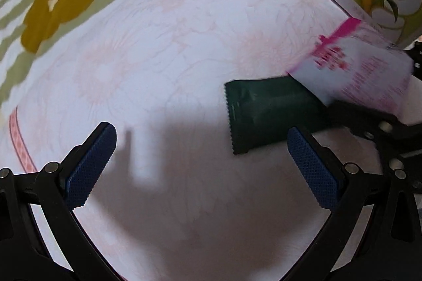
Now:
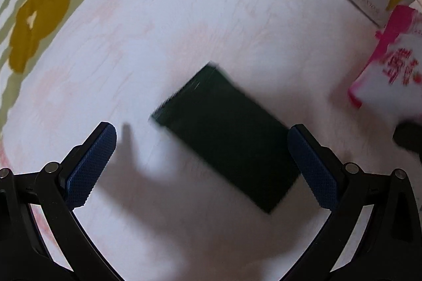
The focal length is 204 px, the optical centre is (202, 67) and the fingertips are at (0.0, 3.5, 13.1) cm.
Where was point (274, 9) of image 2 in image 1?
[313, 31]
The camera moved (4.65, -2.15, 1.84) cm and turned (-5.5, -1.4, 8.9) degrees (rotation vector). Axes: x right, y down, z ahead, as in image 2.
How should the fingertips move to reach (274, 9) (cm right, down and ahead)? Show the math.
Match in image 1: (313, 31)
Lens distortion: too large to triangulate
Depth ≈ 14.6 cm
Right of the camera ≈ 5.5 cm
Down from the camera ≈ -4.4 cm
Offset = (right, down, depth) − fingertips = (5.5, -4.4, 14.6) − (0.0, 3.5, 13.1) = (5.5, -7.9, 1.5) cm
Between the fingers? no
